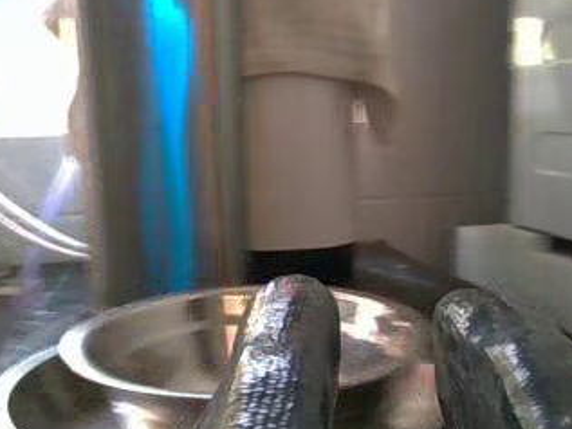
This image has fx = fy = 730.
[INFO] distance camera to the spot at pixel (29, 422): 276 mm
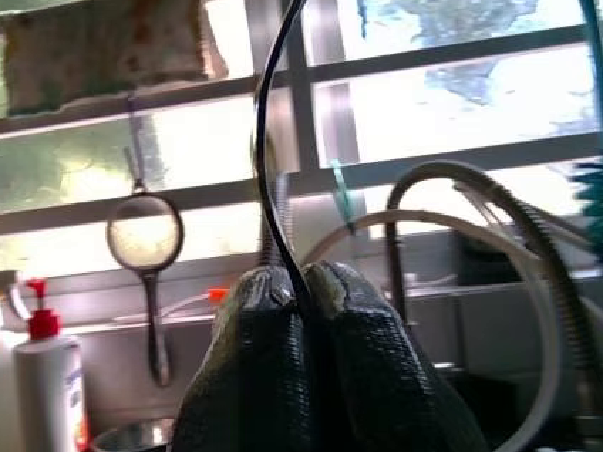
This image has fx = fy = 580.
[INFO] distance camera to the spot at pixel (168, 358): 562 mm
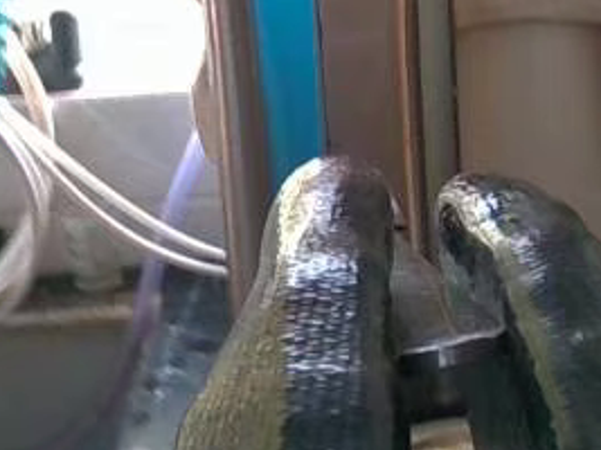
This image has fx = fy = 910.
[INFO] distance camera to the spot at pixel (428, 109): 367 mm
